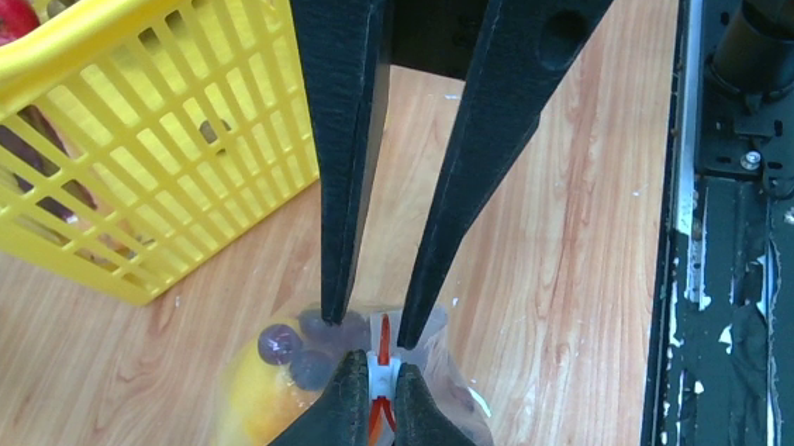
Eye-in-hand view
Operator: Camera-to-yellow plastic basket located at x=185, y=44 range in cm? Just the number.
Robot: 27.2
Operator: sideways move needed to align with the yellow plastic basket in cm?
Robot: 10.4 to the left
